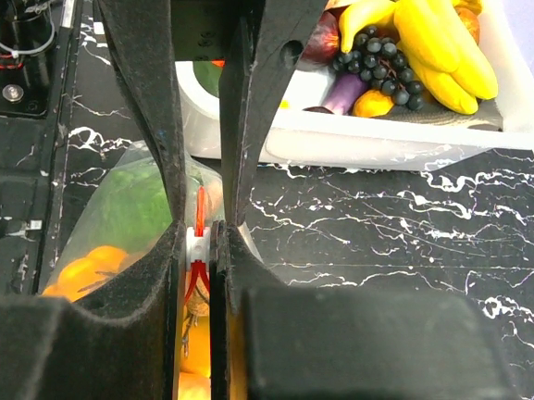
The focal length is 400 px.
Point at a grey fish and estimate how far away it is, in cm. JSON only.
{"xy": [434, 115], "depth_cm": 47.4}
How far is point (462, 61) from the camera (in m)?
0.431
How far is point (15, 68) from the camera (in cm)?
42.6
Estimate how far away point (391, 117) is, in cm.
47.7
